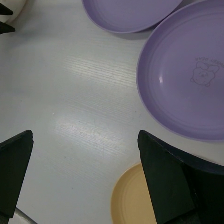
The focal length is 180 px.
Question: Determine the left-right offset of the cartoon located at (203, 75) from the fingertips. Answer in a sentence.
Answer: Centering the tool tip on the cartoon located at (203, 75) calls for a sideways translation of 17.3 centimetres to the right.

Question: Left of the end effector or right of it, where's the purple plate located at (171, 102)? Answer in a sentence.
Answer: With the gripper as reference, the purple plate located at (171, 102) sits to the right.

